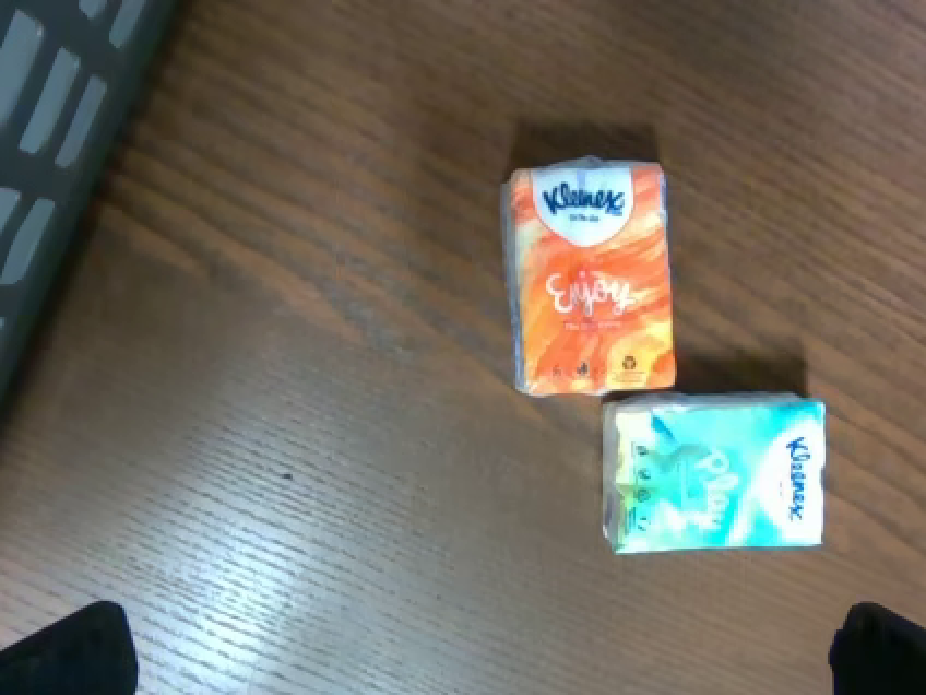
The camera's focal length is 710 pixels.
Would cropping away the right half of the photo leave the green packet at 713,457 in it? no
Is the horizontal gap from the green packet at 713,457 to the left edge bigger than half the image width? yes
